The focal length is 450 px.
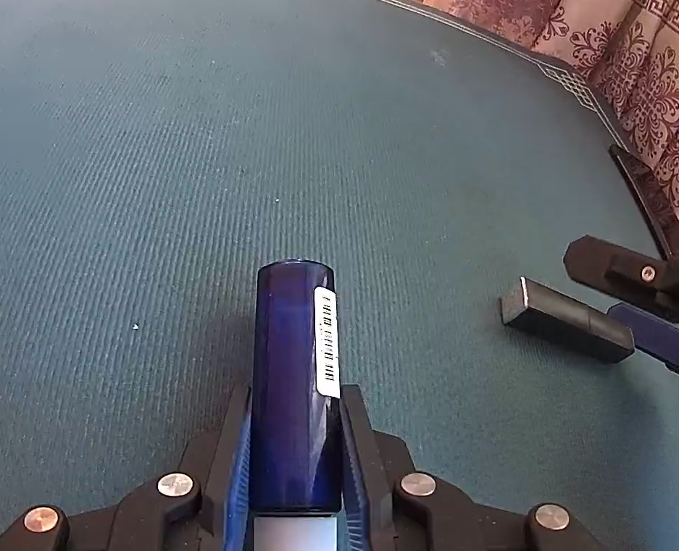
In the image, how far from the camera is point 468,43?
39.0 cm

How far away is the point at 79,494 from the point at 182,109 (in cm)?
16.9

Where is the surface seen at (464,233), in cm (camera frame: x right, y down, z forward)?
(6.0, -2.0, 20.9)

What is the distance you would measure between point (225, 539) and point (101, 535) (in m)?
0.024

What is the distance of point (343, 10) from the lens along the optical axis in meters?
0.328

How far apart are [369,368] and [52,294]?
10.9 cm

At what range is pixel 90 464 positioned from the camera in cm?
10.0

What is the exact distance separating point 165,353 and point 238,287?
3.5 cm

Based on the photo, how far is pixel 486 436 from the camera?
5.96 inches

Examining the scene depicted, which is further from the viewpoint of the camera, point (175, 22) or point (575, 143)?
point (575, 143)

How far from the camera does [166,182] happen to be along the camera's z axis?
0.163m

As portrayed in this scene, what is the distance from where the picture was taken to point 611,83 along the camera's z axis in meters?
0.456

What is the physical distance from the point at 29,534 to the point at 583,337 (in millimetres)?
217

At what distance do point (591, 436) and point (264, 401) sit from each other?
15.6 centimetres

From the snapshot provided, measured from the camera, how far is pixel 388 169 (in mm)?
216

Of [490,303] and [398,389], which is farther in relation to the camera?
[490,303]

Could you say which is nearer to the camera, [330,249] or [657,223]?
[330,249]

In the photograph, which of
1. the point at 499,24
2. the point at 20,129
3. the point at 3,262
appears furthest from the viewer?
the point at 499,24

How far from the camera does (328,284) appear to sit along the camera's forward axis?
0.400ft

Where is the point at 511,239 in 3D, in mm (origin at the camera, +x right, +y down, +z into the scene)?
(92, -19, 223)

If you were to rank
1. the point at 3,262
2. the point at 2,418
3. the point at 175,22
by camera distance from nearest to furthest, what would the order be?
the point at 2,418
the point at 3,262
the point at 175,22

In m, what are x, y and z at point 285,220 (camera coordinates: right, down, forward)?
(-0.021, -0.022, 0.173)

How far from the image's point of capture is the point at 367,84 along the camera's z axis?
0.260 m
